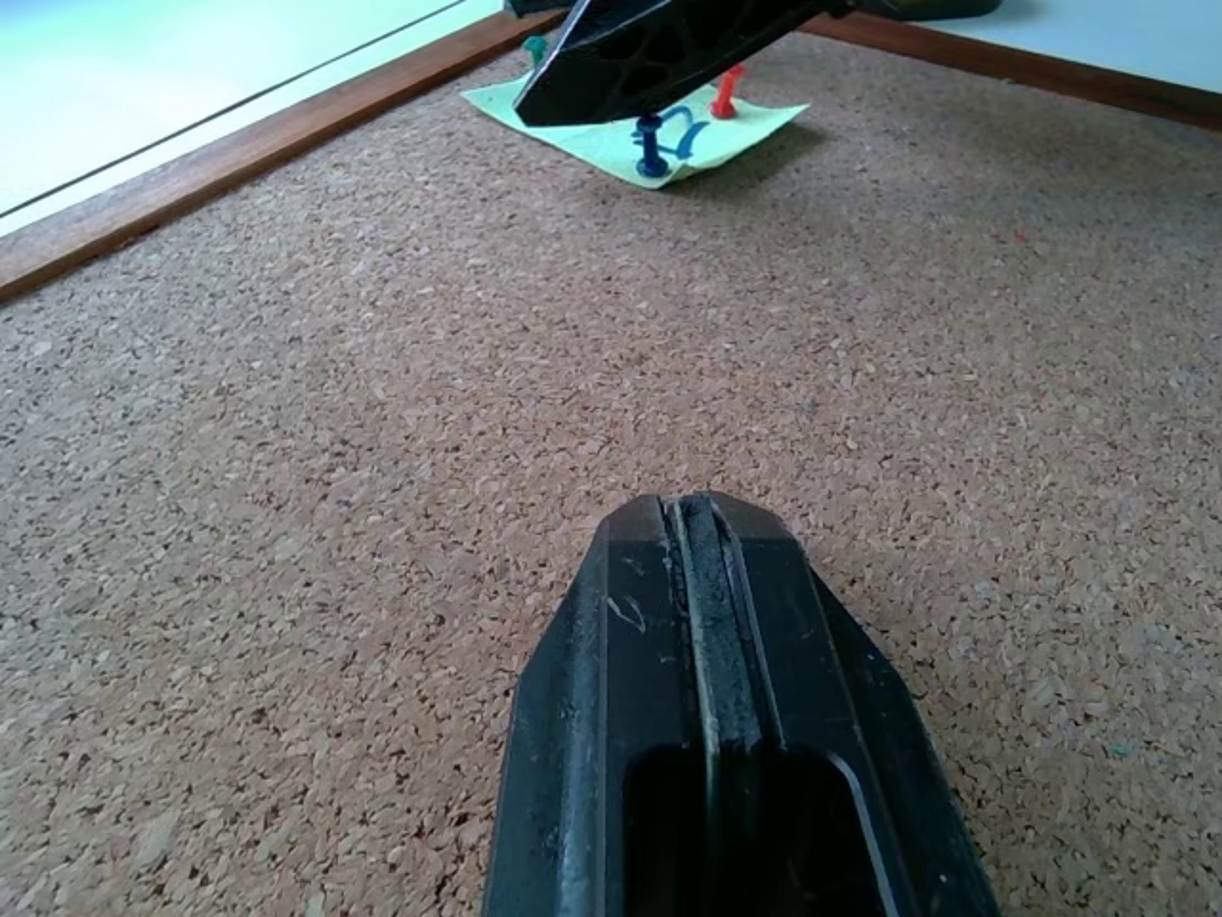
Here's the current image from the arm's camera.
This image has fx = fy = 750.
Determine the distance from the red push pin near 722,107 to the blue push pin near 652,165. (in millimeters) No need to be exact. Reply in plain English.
The straight-line distance between the red push pin near 722,107 and the blue push pin near 652,165 is 36 millimeters.
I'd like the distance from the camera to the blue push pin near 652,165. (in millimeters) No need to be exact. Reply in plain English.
Relative to the camera, the blue push pin near 652,165 sits at a depth of 178 millimeters.
